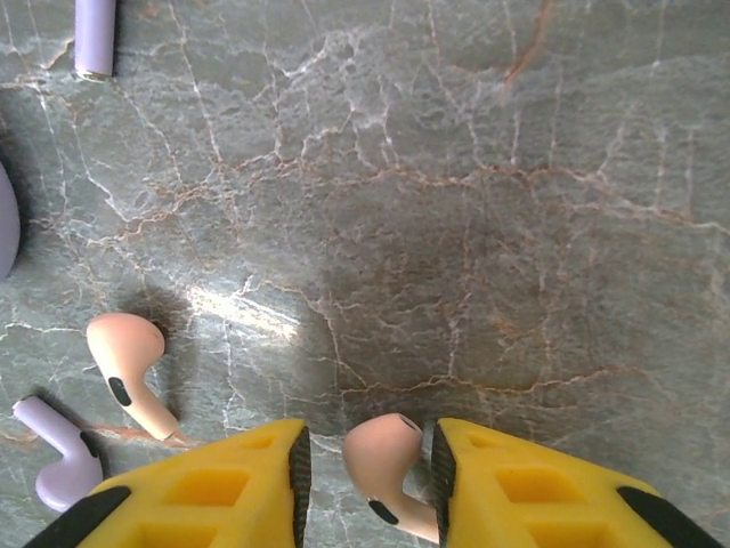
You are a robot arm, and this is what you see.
### In standard image coordinates, is the x value of the lavender earbud near (73, 470) greater than half the image width?
No

### Supposing the image were spun a quarter turn four times, would the lavender earbud near (73, 470) lie to the left or right of the pale pink stemmed plastic earbud near (382, 468)?
Left

